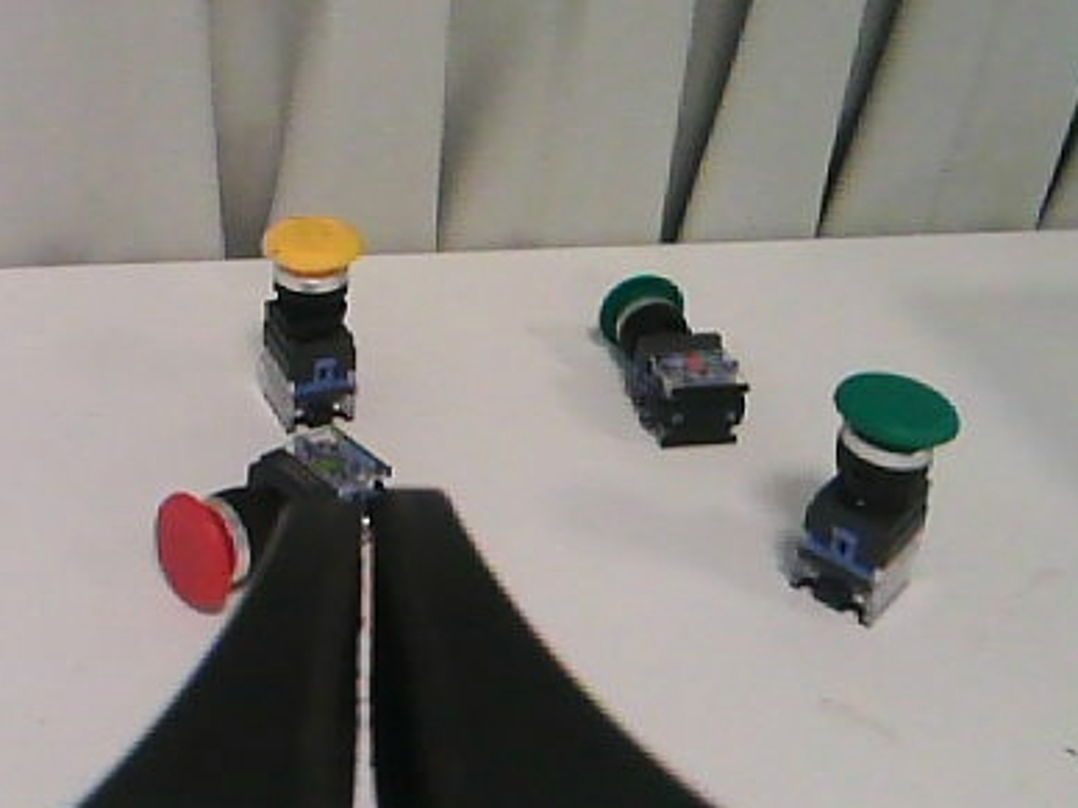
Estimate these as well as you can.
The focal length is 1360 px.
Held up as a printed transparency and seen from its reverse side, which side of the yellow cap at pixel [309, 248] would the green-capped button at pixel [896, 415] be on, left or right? left
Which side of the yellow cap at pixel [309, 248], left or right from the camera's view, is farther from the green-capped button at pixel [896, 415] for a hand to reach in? left
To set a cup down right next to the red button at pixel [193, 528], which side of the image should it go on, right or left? left
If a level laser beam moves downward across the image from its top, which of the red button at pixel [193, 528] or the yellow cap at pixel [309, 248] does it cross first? the yellow cap
